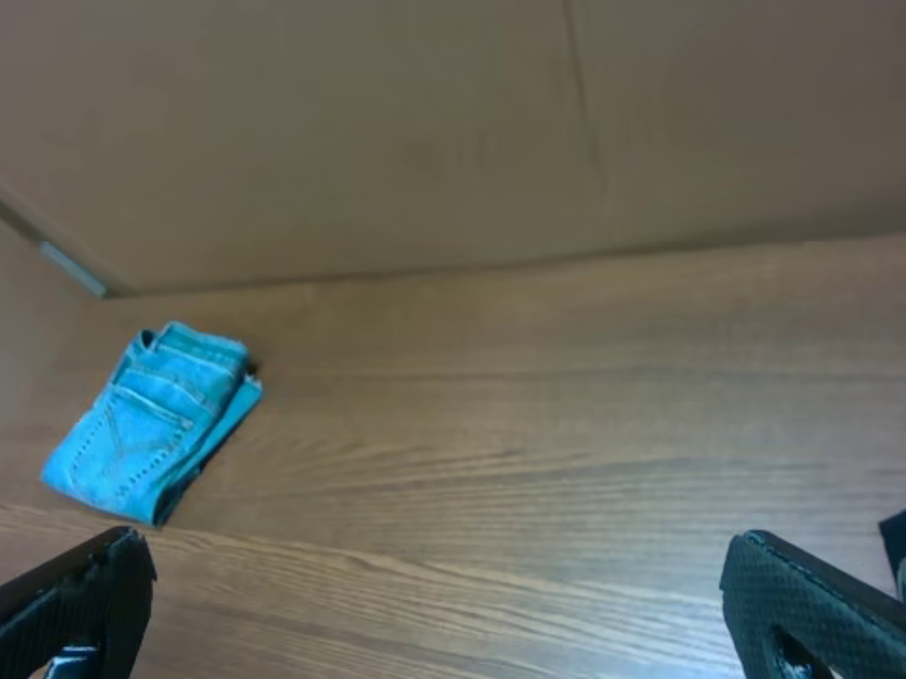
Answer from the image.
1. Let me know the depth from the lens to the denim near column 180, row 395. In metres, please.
roughly 0.764 m
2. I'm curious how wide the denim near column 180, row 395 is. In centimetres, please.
roughly 24.7 cm
